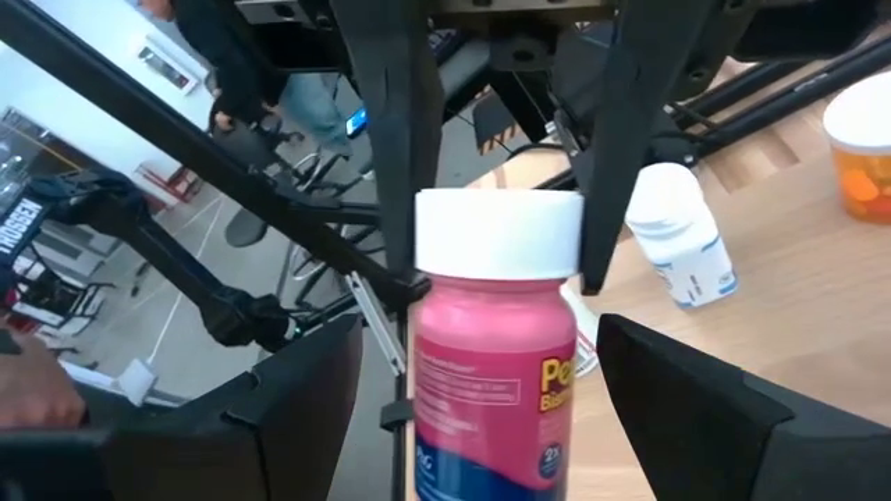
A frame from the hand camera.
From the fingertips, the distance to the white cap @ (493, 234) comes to 3.1 cm.
